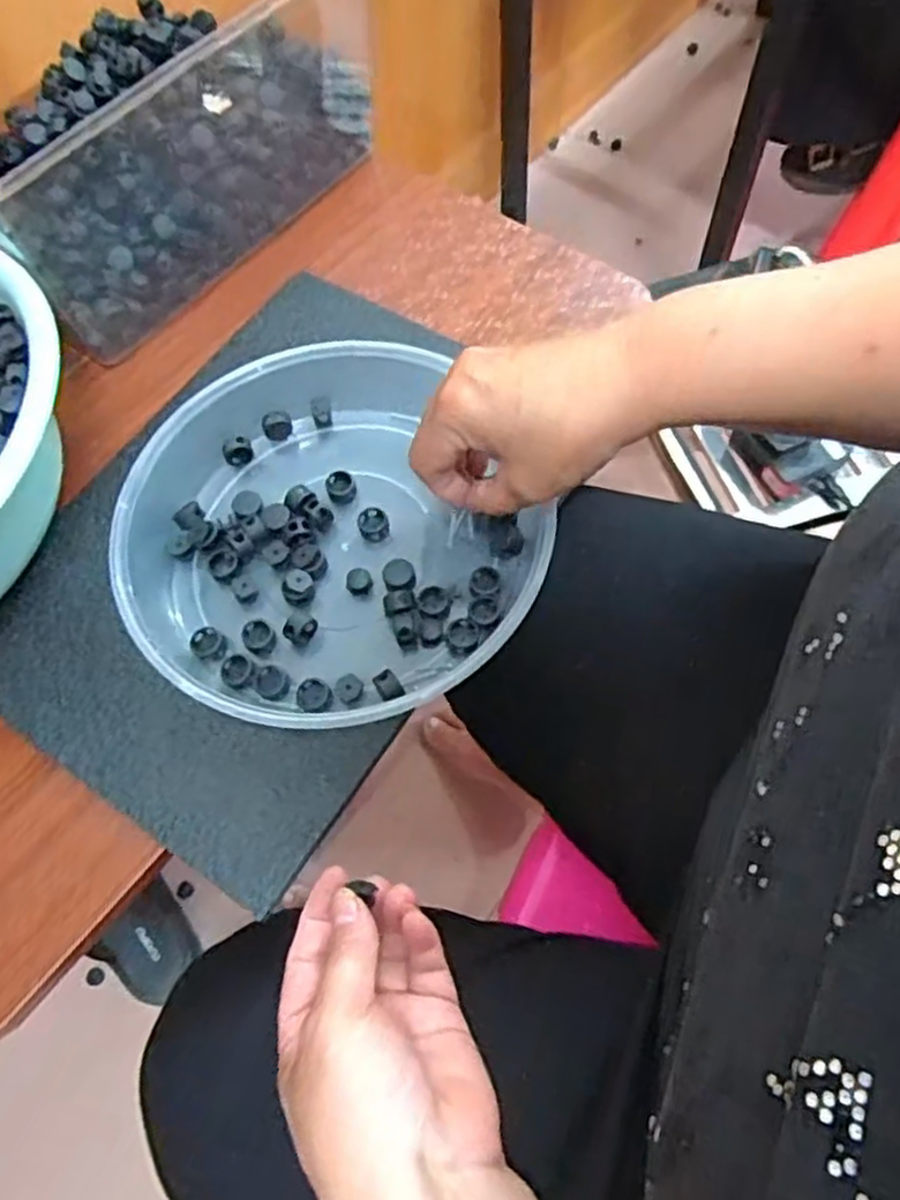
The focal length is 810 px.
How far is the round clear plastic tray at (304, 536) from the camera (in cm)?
45.0
